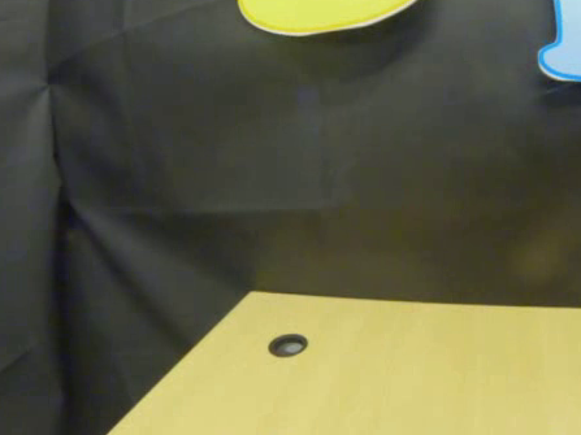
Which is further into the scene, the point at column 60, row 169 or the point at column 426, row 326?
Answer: The point at column 60, row 169, it's more distant.
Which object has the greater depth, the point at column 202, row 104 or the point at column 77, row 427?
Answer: The point at column 77, row 427, I'd say.
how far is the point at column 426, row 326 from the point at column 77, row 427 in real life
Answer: It's about 82.2 centimetres.
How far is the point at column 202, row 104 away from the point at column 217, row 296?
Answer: Looks like 37.0 centimetres.
